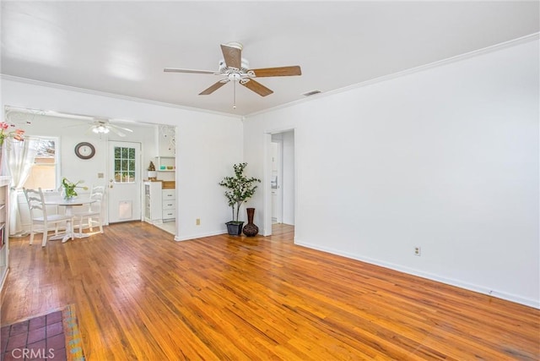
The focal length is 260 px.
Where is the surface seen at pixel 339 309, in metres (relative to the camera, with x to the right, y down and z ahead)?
(0.65, 1.20, 2.47)

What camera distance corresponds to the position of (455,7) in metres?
2.02

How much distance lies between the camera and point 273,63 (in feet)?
9.83

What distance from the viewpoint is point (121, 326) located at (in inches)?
85.6

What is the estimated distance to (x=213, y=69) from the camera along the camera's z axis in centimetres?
318

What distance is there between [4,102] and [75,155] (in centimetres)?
281

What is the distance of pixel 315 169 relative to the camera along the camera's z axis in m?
4.41

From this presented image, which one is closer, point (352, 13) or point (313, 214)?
point (352, 13)

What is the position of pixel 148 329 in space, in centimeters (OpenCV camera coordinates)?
(-98, 120, 214)

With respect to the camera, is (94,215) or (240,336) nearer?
(240,336)

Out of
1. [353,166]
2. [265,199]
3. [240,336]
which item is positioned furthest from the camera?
[265,199]

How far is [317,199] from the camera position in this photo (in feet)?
14.4

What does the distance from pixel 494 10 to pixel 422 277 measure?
271 cm

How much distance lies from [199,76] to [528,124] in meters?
3.55

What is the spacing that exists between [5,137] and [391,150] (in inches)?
173

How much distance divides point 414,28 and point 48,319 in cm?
405

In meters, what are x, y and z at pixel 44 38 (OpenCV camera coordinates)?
(-2.08, -1.30, 2.44)

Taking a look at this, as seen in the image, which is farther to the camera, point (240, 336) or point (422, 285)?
point (422, 285)

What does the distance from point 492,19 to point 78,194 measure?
735cm

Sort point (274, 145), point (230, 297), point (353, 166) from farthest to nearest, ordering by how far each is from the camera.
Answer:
point (274, 145) > point (353, 166) > point (230, 297)

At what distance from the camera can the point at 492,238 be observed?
8.89ft

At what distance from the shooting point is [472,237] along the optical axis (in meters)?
2.83

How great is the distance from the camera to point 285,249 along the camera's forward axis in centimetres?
438
